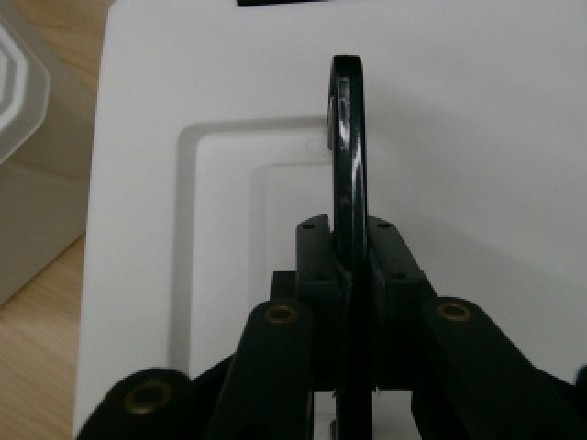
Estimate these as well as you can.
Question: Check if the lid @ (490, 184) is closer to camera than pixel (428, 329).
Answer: No.

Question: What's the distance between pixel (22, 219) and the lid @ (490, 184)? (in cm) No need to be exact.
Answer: Around 22 centimeters.

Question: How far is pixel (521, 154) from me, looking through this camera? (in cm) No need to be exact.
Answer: I'd estimate 14 centimeters.

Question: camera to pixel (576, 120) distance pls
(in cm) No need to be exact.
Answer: Pixel (576, 120) sits about 13 centimeters away.

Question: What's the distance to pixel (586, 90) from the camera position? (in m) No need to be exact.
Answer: Around 0.14 meters.

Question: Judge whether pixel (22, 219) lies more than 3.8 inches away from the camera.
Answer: Yes.

